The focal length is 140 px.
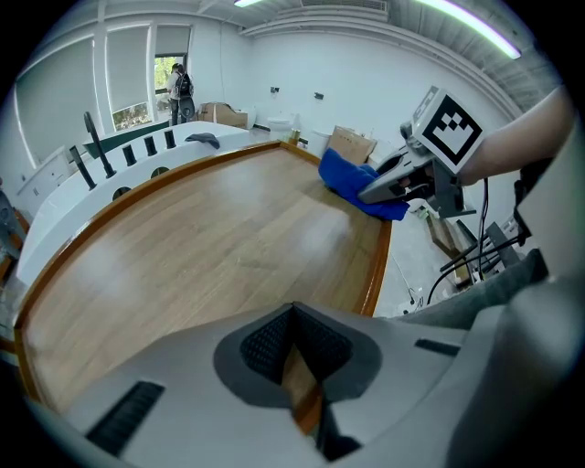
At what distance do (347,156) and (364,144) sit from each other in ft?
1.036

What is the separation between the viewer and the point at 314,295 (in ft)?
0.401

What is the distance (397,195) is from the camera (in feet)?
0.522

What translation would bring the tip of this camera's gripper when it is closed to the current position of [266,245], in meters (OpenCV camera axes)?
(-0.034, -0.043, 0.034)

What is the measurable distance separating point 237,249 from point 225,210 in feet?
0.184

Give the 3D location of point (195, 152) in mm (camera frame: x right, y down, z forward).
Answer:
(-494, -428, 566)

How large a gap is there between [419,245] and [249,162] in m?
2.125

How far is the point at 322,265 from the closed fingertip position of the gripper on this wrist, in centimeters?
4.7

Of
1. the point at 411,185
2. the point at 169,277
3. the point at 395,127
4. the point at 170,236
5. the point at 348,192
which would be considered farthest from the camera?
the point at 395,127

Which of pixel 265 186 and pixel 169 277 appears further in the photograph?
pixel 265 186

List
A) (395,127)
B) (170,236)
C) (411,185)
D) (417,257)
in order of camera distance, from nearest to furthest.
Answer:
(170,236) → (411,185) → (417,257) → (395,127)

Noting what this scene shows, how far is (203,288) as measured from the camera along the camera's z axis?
10.3 centimetres

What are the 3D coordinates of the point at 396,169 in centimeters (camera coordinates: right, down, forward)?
(14.0, -8.8, 14.9)

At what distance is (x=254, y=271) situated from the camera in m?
0.124

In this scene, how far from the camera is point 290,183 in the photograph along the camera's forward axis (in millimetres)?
221

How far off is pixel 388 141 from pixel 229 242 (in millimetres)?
3100

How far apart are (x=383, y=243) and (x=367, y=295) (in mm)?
90

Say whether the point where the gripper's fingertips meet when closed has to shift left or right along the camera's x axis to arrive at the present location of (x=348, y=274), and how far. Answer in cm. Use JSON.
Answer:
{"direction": "right", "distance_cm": 5.6}

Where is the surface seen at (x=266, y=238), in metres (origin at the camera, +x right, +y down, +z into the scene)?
(-0.027, 0.003, 0.149)

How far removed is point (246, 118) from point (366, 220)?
3.411 meters

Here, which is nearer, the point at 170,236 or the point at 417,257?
the point at 170,236

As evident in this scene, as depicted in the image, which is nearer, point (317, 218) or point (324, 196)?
point (317, 218)

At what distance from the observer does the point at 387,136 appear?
190.0 cm

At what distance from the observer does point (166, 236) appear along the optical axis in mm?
118

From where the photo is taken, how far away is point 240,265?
124mm

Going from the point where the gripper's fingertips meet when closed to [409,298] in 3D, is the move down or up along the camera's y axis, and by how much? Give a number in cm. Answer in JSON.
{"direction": "down", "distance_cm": 50.2}

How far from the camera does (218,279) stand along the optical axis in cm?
11.1
